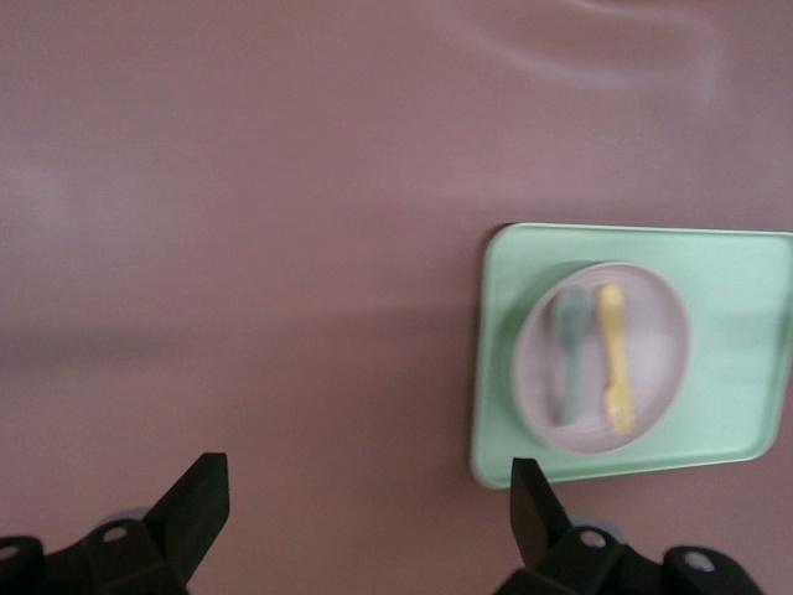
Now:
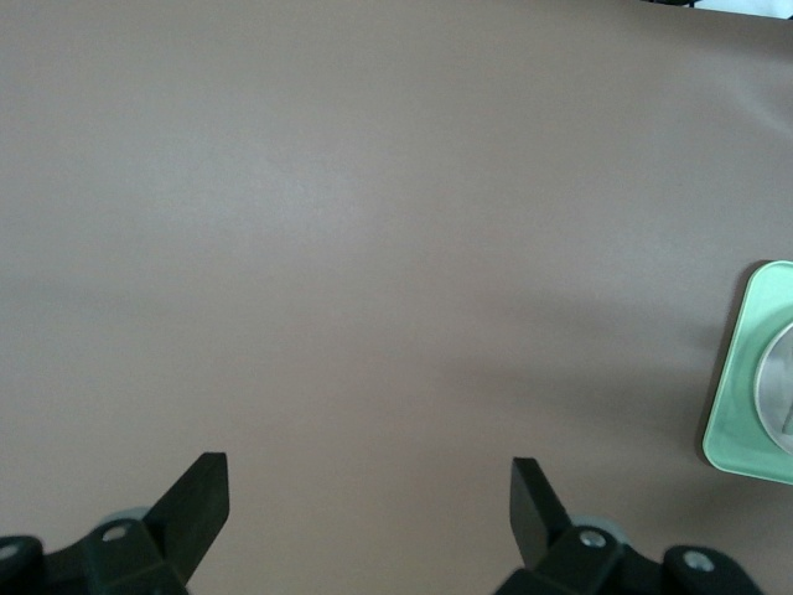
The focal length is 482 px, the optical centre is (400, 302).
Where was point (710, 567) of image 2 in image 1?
on the gripper
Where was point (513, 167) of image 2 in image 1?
[118, 146]
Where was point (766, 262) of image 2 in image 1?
[505, 225]
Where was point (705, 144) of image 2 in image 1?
[398, 76]
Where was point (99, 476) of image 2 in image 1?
out of view
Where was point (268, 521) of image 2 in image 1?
out of view
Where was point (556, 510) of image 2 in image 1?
on the gripper
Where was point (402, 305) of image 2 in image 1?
out of view
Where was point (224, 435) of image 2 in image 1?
out of view
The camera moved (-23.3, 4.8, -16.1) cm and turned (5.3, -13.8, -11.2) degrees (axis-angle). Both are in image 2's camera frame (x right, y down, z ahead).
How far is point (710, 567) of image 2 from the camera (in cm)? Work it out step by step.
Same point in image 1: it moves with the camera, so can't triangulate
Depth ~ 9.5 cm
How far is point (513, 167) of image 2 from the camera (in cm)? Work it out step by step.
Same point in image 1: (118, 146)
Lens distortion: small
Without the rotation = (118, 146) rotated by (-5.3, 13.8, 11.2) degrees = (288, 171)
Shift in x = 288 - 513 = -225 px
Pixels from centre = 288 - 400 = -112 px
Depth = (focal length * move right - pixels from centre * move ahead) / shift = (482 * (-23.3) - (-112) * (-16.1)) / (-225) = (-11230.6 - 1803.2) / (-225) = -13033.8 / (-225) = 57.9 cm
